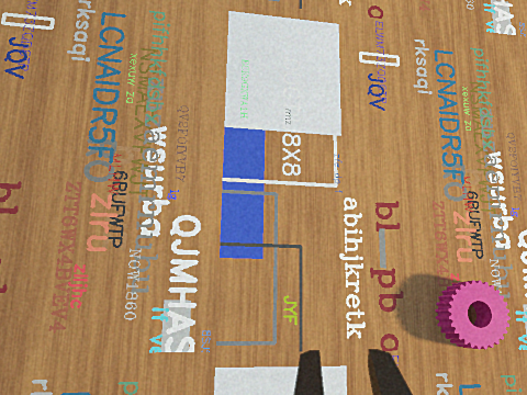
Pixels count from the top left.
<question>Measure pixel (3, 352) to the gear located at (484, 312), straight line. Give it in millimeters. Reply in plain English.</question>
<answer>A string stretched from pixel (3, 352) to the gear located at (484, 312) would measure 195 millimeters.</answer>
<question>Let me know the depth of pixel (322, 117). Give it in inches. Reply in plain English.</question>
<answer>The camera sees pixel (322, 117) at a depth of 9.2 inches.</answer>
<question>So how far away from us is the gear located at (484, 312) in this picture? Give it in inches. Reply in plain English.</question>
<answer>From the viewpoint of this photo, the gear located at (484, 312) is 8.4 inches away.</answer>
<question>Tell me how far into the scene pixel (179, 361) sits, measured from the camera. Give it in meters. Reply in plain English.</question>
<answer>The camera sees pixel (179, 361) at a depth of 0.199 meters.</answer>
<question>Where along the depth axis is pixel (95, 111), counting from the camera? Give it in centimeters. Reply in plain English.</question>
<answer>The depth of pixel (95, 111) is 21.9 centimeters.</answer>
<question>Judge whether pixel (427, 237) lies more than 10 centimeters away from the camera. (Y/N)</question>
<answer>Y</answer>
